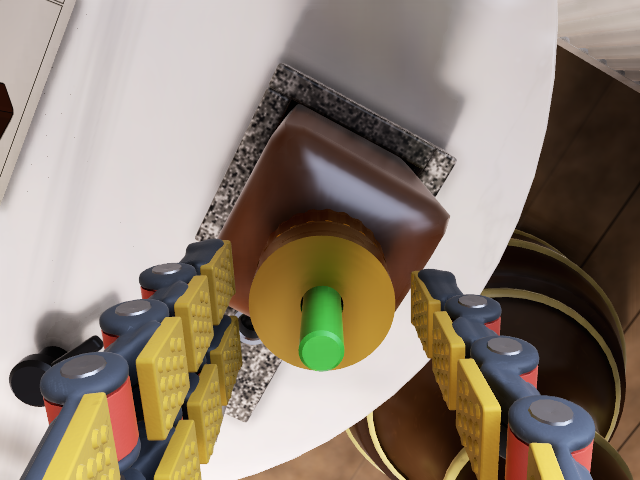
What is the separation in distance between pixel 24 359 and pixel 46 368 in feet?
0.054

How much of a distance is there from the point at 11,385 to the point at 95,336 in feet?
0.207

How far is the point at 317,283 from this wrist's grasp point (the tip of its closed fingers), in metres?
0.016

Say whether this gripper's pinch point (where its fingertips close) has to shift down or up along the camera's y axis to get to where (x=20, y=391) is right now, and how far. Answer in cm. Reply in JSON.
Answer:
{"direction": "down", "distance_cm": 7.1}

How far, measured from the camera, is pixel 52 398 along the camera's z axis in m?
0.096

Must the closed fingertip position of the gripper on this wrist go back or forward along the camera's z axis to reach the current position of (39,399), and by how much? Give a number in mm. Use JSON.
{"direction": "forward", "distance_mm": 196}

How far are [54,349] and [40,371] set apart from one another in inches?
1.03

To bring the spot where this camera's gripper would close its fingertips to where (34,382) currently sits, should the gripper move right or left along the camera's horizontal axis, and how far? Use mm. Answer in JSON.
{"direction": "left", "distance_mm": 181}

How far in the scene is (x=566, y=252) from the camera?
1118mm

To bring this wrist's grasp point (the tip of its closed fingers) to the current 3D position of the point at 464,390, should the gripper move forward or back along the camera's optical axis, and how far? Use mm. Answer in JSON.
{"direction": "back", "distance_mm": 48}

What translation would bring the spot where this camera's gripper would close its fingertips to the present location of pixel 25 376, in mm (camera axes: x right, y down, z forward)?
(-186, 60, 191)

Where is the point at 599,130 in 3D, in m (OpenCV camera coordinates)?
(0.515, -0.202, 1.049)

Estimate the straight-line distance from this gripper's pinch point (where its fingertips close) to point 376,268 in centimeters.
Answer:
2.5

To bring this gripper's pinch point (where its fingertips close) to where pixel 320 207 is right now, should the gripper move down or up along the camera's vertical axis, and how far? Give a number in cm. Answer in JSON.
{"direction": "up", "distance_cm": 3.8}

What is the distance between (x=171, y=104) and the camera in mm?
338

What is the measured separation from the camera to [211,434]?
14.5 centimetres

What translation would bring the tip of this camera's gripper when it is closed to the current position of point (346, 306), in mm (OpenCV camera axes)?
(7, -4, 12)

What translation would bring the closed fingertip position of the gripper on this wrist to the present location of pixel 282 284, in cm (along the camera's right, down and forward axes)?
(-1.3, -1.2, 1.0)

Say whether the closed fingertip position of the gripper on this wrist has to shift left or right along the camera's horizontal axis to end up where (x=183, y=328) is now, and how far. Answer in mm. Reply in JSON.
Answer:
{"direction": "left", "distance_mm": 33}

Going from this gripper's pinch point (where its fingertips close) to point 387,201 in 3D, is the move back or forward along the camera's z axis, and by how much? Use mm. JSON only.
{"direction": "forward", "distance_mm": 48}
